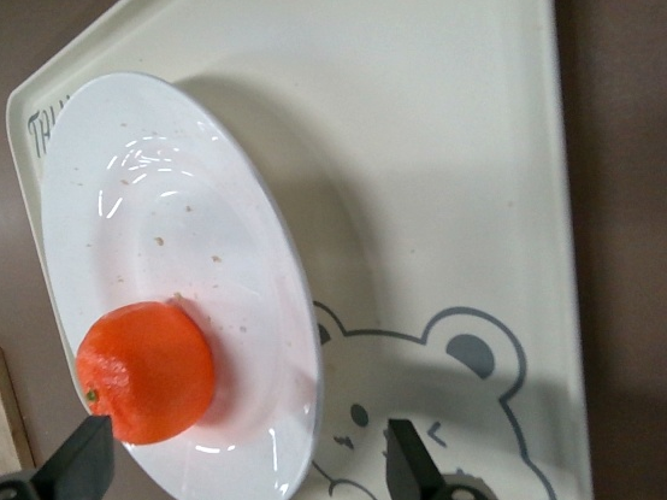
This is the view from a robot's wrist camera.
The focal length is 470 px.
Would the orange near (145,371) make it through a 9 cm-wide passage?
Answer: Yes
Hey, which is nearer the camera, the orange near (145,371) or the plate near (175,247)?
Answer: It looks like the orange is nearer.
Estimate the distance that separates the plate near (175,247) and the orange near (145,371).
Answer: My estimate is 6.9 cm.
